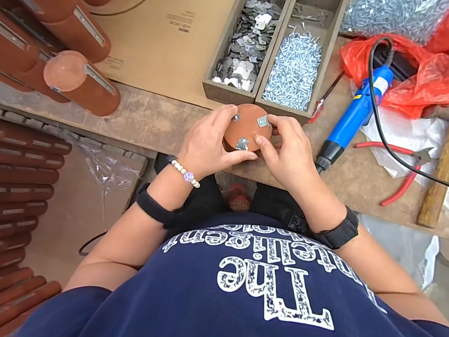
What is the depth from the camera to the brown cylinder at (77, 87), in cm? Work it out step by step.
Edges: (48, 60), (119, 104)
Physical size across the view ≈ 16.2 cm
Apparent size = √((119 − 48)² + (104 − 60)²) = 84 px
Focal length ≈ 190 px
Depth = focal length × physical size / apparent size = 190 × 16.2 / 84 = 36.6 cm
